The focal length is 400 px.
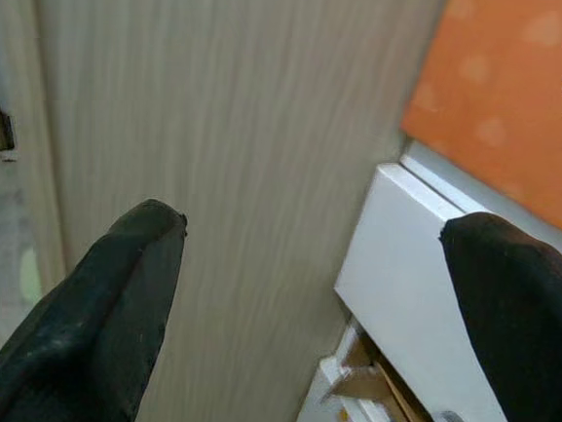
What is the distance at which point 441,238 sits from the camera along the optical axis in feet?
0.345

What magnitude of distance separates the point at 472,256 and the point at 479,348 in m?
0.020

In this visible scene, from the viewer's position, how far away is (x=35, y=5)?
0.176 m

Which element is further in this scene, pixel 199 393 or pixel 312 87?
pixel 199 393

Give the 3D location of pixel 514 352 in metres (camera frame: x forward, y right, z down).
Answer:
(0.073, 0.043, 0.026)

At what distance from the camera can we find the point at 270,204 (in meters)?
0.304

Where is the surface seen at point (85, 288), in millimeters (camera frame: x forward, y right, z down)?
(61, -30, 12)

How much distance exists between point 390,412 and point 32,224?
0.359 meters

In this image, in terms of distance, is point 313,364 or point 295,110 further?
point 313,364

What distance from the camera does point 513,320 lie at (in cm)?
7.2

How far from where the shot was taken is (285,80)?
0.249 m

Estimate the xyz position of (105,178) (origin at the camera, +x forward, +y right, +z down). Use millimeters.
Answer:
(234, -103, -19)

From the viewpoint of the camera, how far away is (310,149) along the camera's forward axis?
28.8 centimetres

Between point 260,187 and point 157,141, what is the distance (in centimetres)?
8.4

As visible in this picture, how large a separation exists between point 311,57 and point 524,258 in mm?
206

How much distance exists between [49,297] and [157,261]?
0.020m

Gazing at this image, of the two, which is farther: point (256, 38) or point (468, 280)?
point (256, 38)

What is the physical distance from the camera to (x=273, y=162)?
28.2 cm

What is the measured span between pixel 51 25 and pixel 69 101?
0.036 meters

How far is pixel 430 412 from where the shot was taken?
297mm

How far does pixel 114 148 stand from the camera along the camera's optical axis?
8.90 inches

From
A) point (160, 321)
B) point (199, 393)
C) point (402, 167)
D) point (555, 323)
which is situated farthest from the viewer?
point (199, 393)

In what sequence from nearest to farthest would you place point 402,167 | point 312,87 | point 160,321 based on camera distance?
point 160,321
point 312,87
point 402,167
